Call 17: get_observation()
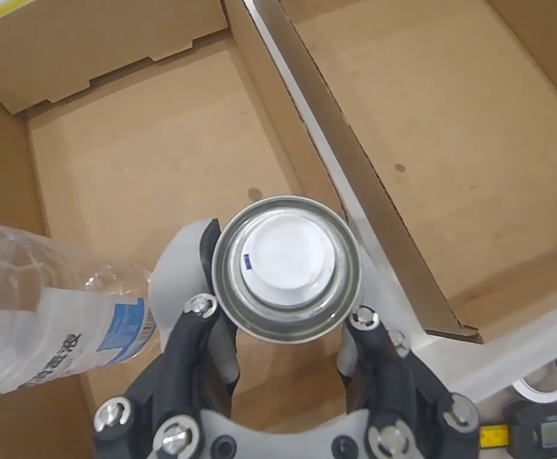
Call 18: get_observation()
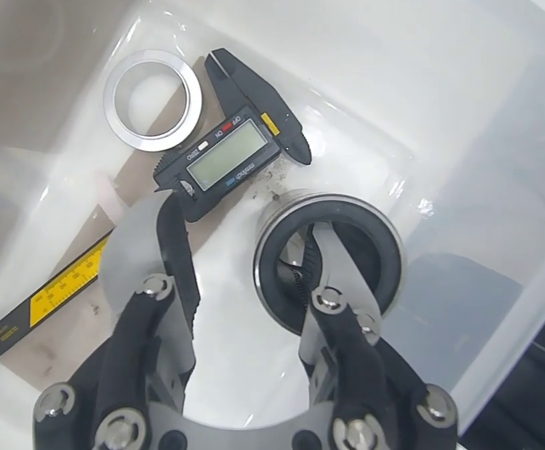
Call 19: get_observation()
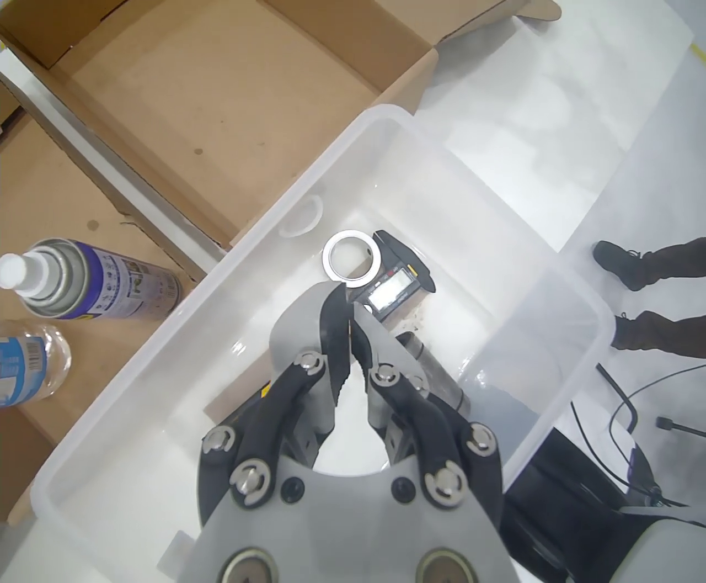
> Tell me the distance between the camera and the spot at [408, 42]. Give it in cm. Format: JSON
{"estimate_cm": 19.3}
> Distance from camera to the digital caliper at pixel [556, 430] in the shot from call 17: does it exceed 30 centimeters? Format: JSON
{"estimate": false}
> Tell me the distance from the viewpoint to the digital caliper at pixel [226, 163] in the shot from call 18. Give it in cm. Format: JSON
{"estimate_cm": 15.0}
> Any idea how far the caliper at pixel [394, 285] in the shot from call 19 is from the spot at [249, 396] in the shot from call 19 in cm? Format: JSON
{"estimate_cm": 15.3}
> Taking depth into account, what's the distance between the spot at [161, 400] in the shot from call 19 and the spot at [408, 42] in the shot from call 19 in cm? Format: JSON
{"estimate_cm": 34.4}
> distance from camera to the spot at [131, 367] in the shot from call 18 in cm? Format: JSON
{"estimate_cm": 7.2}
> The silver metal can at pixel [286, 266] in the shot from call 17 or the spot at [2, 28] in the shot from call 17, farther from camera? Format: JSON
{"estimate": "spot at [2, 28] in the shot from call 17"}
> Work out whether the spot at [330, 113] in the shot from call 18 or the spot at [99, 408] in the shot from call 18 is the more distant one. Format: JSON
{"estimate": "spot at [330, 113] in the shot from call 18"}
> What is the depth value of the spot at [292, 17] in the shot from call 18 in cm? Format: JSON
{"estimate_cm": 16.0}
